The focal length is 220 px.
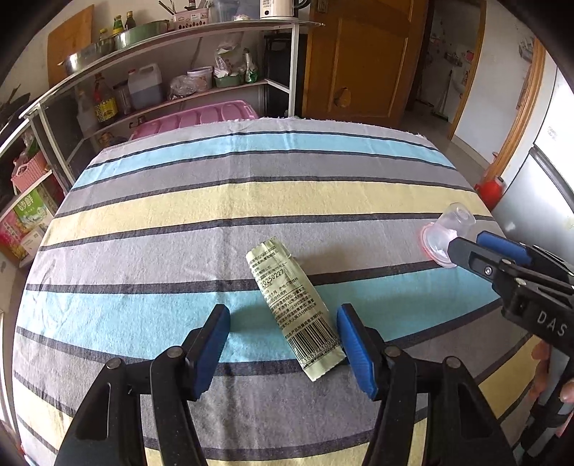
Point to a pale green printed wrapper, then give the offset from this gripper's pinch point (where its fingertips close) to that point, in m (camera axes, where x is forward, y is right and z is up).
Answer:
[296, 305], offset (-0.016, 0.007, 0.006)

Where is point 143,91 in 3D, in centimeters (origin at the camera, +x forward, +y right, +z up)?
(63.5, -63.1, 71.5)

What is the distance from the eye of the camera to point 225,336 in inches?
4.21

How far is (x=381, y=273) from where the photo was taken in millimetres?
142

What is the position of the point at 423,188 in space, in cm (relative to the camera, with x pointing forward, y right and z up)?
(20.4, 15.6, 7.1)

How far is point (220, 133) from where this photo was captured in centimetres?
24.7

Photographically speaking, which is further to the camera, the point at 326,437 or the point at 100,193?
the point at 100,193

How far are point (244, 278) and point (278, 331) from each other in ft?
0.130

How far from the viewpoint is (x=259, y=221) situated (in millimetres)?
163

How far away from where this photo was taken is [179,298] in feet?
0.412

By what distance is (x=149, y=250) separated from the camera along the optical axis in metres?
0.145

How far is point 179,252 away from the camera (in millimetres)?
145

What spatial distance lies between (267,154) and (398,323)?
0.199 m

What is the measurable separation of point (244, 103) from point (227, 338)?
99.2cm

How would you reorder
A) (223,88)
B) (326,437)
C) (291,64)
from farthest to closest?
(223,88) > (291,64) > (326,437)

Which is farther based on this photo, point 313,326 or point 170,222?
point 170,222

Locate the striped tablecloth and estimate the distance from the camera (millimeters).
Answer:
(215,200), 175 millimeters

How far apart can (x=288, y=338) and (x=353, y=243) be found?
84mm

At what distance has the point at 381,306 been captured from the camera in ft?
0.422
